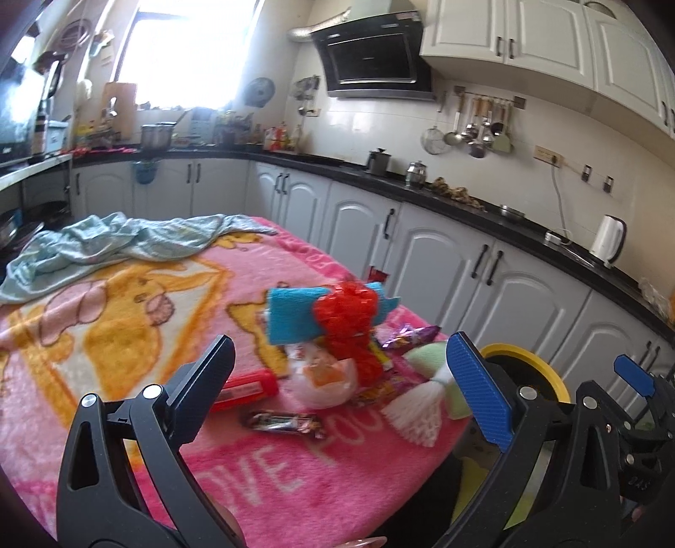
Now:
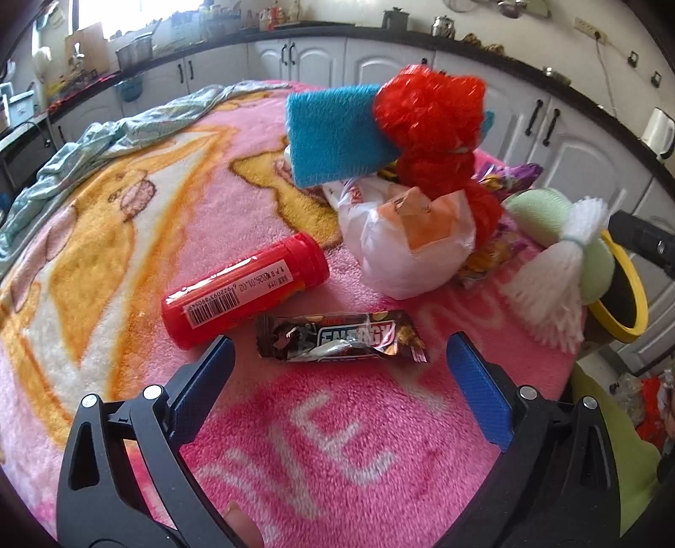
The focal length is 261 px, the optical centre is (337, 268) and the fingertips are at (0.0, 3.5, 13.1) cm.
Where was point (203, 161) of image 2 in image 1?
[208, 297]
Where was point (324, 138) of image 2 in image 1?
[286, 321]
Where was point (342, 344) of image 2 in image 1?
[281, 425]
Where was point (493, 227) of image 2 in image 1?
[380, 374]
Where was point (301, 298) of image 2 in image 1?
[265, 401]
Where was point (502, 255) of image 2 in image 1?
[387, 390]
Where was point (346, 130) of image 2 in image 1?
[298, 318]
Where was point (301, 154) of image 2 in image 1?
[273, 327]
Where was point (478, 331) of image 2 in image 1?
[362, 431]
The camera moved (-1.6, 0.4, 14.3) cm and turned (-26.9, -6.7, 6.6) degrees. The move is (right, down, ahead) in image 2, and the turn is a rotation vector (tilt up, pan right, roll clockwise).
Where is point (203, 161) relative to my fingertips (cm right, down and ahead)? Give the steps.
In image 1: (208, 297)
Lens distortion: too large to triangulate
Depth by eye ≈ 24.9 cm
Right of the camera ≈ -15.1 cm
Down from the camera ≈ -12.2 cm
From the fingertips = (right, down, depth) − fingertips = (-15.1, -12.2, 24.9) − (0.0, 3.5, 13.1) = (-15.1, -15.7, 11.8) cm
Would the fingertips close on that exact spot? no
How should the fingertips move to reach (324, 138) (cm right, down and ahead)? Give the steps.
In image 1: (286, 321)
Lens distortion: too large to triangulate
Depth by eye ≈ 13.7 cm
Right of the camera ≈ -0.7 cm
Down from the camera ≈ -7.5 cm
From the fingertips = (right, down, depth) − fingertips = (-0.7, -7.5, 13.7) − (0.0, 3.5, 13.1) = (-0.7, -11.0, 0.6) cm
Would the fingertips close on that exact spot? no
